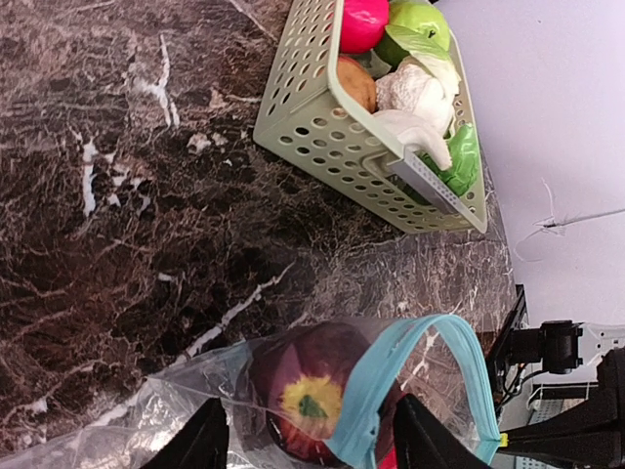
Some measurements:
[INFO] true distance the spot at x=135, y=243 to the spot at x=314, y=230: 0.127m
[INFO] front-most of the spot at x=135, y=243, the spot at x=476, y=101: The spot at x=135, y=243
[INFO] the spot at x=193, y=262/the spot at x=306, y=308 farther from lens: The spot at x=306, y=308
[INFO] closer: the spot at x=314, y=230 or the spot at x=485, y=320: The spot at x=314, y=230
